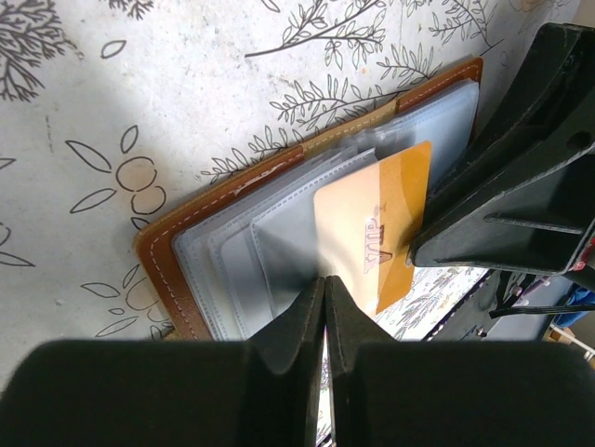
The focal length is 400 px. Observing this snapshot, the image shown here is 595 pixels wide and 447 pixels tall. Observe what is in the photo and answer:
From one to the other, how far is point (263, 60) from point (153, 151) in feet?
0.12

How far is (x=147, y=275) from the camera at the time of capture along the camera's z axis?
0.367ft

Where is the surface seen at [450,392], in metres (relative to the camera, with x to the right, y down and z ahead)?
(0.012, 0.013, 0.030)

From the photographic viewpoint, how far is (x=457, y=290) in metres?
0.30

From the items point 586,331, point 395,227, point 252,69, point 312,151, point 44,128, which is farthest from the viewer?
point 586,331

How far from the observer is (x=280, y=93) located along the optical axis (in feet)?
0.38

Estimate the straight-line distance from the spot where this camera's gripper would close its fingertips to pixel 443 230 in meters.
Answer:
0.05

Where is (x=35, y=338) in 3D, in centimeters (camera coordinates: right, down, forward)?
(-6.5, 2.9, 10.4)

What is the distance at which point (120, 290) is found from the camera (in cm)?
11.3

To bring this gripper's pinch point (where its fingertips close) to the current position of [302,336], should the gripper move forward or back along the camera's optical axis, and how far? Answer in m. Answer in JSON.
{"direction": "back", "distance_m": 0.063}

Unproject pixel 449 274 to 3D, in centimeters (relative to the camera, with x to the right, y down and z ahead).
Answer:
(10.7, 3.6, 27.3)

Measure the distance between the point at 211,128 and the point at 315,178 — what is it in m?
0.04

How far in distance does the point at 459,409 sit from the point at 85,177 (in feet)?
0.30

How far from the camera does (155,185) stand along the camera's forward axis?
4.13 inches

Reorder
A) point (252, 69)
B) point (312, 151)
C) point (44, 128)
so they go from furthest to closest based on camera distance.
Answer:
point (312, 151)
point (252, 69)
point (44, 128)

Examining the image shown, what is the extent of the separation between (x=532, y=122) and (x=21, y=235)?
18.7cm

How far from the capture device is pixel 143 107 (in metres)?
0.09

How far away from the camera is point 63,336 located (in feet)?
0.35

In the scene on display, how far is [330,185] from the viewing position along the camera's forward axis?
13.0 centimetres

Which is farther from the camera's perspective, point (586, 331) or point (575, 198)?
point (586, 331)

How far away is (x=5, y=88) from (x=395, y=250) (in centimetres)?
13.9

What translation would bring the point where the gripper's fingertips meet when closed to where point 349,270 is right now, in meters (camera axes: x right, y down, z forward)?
(0.010, -0.002, 0.007)

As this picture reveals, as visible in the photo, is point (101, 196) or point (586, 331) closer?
point (101, 196)

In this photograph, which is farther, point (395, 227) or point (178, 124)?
point (395, 227)

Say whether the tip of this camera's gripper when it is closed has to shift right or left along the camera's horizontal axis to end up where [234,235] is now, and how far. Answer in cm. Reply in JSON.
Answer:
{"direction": "left", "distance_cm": 2.8}

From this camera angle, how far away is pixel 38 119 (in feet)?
0.27

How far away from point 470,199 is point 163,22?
4.97 inches
